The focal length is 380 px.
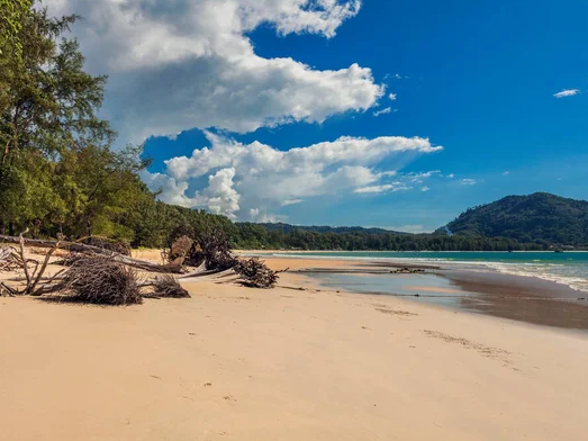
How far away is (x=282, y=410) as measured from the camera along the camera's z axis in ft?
10.5

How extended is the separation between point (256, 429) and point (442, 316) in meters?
8.36

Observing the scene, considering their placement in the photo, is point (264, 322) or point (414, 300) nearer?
point (264, 322)

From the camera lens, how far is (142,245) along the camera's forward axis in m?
46.0

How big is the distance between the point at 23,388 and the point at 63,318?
3.05m

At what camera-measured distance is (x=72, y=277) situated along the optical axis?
7490 mm

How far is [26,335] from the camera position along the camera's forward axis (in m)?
4.47

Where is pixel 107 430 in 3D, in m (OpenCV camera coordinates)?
(-1.25, 1.40, 2.47)

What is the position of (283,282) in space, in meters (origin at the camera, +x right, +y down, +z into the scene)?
(-0.50, 2.96, 17.81)

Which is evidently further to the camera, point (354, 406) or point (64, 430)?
point (354, 406)

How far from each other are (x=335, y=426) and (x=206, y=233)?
54.6 feet

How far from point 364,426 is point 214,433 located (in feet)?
4.21

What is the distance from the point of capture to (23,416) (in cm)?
250

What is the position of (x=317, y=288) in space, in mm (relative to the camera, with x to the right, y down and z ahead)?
(987, 2900, 16069)

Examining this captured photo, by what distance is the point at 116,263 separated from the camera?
7662 mm

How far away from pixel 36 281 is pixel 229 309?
406 cm

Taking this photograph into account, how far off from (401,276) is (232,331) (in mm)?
21647

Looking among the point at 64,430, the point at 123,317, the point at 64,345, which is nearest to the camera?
the point at 64,430

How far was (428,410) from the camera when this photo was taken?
372cm

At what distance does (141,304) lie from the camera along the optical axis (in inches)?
304

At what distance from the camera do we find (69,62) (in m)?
19.9

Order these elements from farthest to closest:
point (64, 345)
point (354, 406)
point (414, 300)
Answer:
point (414, 300) → point (64, 345) → point (354, 406)

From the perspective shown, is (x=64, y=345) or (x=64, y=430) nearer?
(x=64, y=430)
